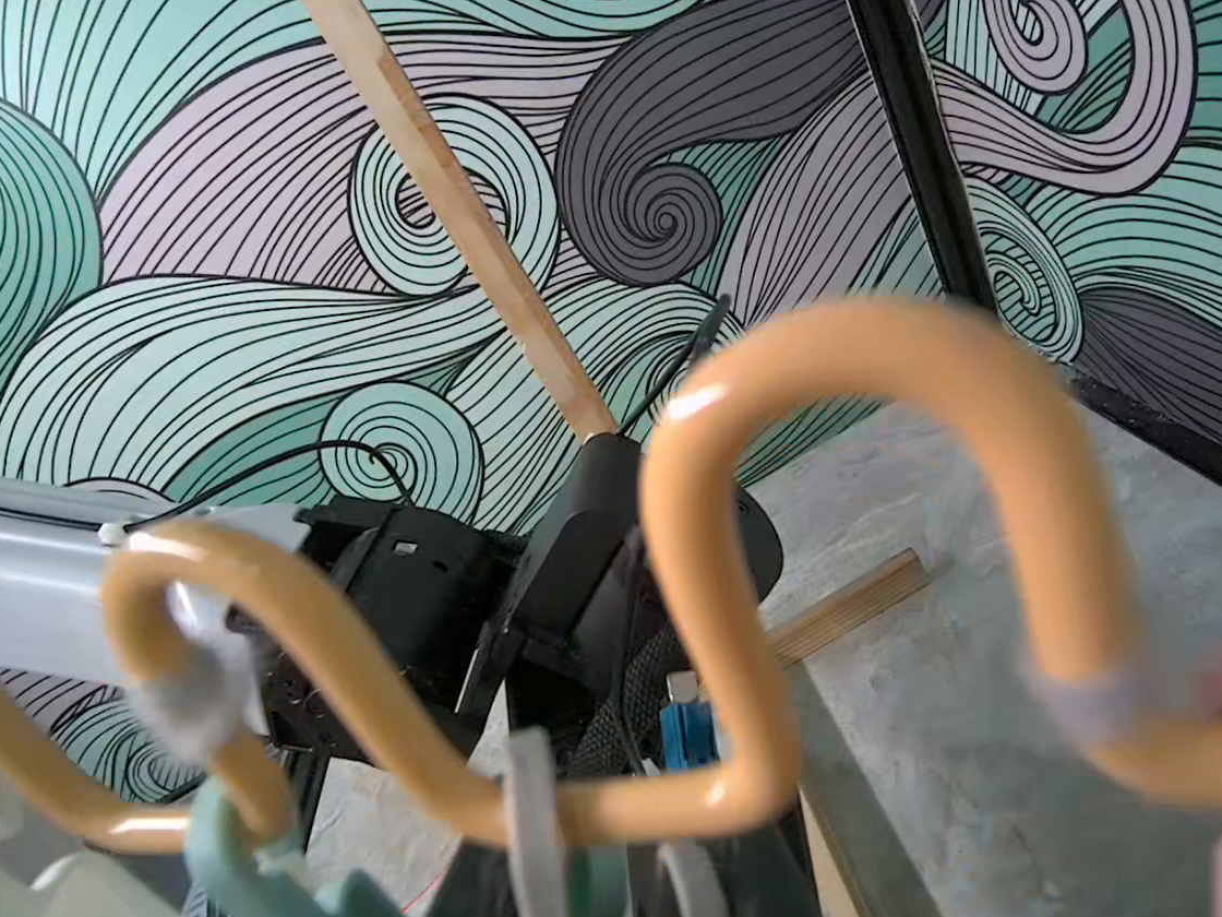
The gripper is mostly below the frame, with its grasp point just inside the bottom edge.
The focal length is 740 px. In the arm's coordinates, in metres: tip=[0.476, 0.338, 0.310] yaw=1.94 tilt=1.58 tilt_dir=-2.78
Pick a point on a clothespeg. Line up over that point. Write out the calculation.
Clothespeg: at (541, 889)
Spot straight below the gripper: (613, 865)
Offset right in the picture ≈ 0.004 m
Offset up in the picture ≈ -0.017 m
Picture right, in the arm's axes = (cos(yaw), sin(yaw)) = (cos(1.94), sin(1.94)) = (-0.361, 0.933)
Picture up, in the arm's axes = (-sin(yaw), cos(yaw)) = (-0.933, -0.361)
Move = offset right × picture right + offset up × picture up = 0.004 × (-0.361, 0.933) + (-0.017) × (-0.933, -0.361) = (0.014, 0.010) m
Target = tip + move = (0.476, 0.338) + (0.014, 0.010) = (0.490, 0.348) m
Distance to move = √(0.014² + 0.010²) = 0.017 m
Lined up to begin with (within 0.02 m)? 0.017 < 0.02, so yes
